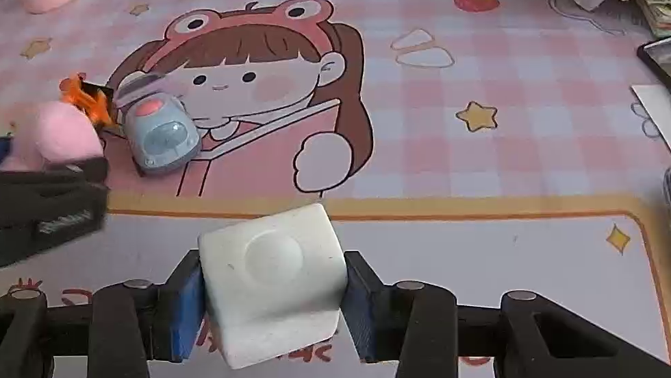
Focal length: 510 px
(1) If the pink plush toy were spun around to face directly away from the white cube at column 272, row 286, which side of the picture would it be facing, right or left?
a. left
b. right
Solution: a.
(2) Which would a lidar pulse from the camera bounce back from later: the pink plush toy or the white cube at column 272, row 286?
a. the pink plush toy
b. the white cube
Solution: a.
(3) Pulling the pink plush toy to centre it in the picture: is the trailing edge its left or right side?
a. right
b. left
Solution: b.
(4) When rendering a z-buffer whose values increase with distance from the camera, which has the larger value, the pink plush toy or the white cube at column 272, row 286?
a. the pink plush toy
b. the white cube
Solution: a.
